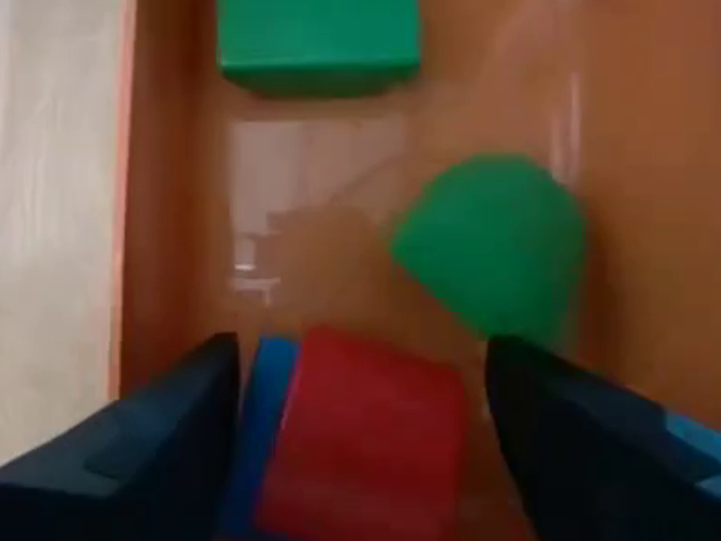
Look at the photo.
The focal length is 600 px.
shallower of the blue block located at (268, 426) and point (395, 219): The blue block located at (268, 426).
the red block located at (362, 450) observed depth: 98 mm.
closer: point (63, 353) or point (542, 365): Point (542, 365).
